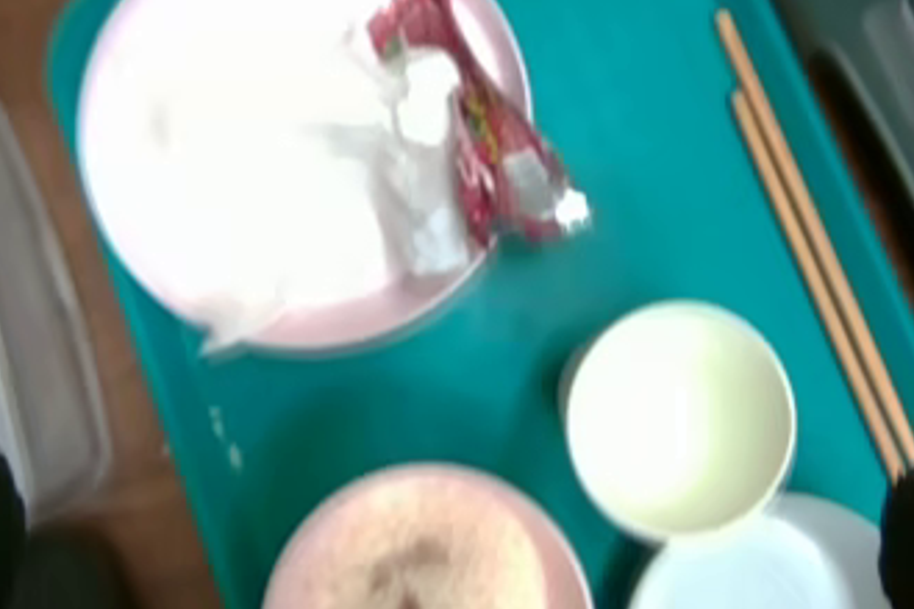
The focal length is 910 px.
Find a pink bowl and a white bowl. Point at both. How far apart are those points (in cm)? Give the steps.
Pink bowl: pixel (426, 535), depth ≈ 36.3 cm
White bowl: pixel (679, 396), depth ≈ 30.5 cm
Difference across the image ≈ 11.2 cm
Depth difference = 36.3 − 30.5 = 5.8 cm
Total distance = √(difference across the image² + depth difference²) = √(11.2² + 5.8²) = 12.6 cm
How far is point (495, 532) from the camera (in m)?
0.36
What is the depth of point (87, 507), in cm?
37.0
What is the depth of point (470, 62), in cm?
35.5
